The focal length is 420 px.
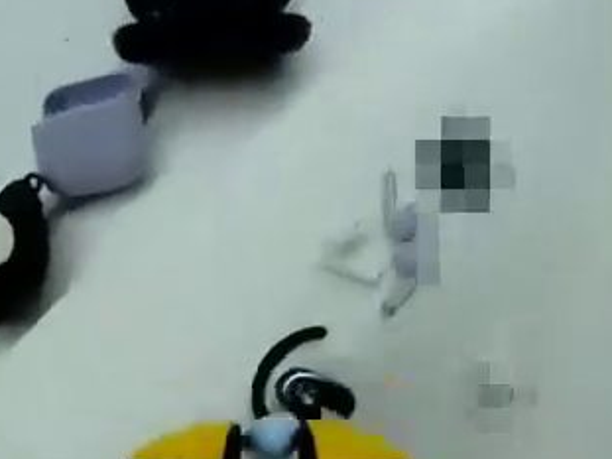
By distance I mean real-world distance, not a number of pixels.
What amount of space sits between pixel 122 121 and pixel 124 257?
0.058 meters

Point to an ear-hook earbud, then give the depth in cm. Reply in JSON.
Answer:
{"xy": [294, 381], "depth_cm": 15.4}

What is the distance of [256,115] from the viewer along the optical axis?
0.195m

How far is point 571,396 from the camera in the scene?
18.5cm

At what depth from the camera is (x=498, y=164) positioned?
0.215m

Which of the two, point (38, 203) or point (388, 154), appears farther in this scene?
point (388, 154)

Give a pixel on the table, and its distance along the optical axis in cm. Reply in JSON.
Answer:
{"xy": [514, 22], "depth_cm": 25.7}

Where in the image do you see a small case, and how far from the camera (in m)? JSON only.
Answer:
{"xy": [91, 138], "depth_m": 0.151}

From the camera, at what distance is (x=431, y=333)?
181mm

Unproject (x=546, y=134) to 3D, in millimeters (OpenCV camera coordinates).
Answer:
(155, -59, 229)

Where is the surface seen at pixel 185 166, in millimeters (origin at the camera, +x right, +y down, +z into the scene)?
(-54, -29, 182)

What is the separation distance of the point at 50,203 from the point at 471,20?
11.03 inches

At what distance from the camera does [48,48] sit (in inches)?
7.29

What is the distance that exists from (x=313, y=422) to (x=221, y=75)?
0.166 metres

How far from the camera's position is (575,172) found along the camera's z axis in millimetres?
227

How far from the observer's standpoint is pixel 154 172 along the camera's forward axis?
178 mm

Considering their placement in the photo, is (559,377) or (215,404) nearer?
(215,404)

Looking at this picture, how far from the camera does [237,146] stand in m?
0.189

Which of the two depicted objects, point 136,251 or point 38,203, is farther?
point 136,251

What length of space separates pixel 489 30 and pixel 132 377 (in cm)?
29.7
